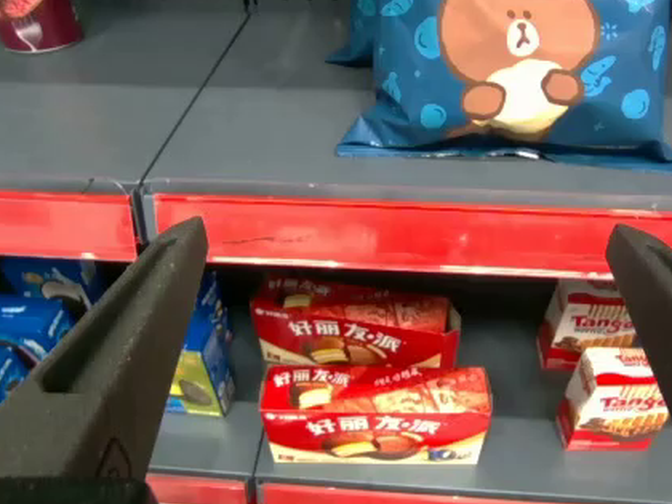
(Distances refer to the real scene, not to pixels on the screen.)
* **measured distance pixel (207,386) to pixel (412,474):** 26.4 cm.
* **which farther pixel (293,431) or pixel (456,189):** Pixel (293,431).
* **nearer to lens (pixel (128,175) / pixel (207,386)):** Pixel (128,175).
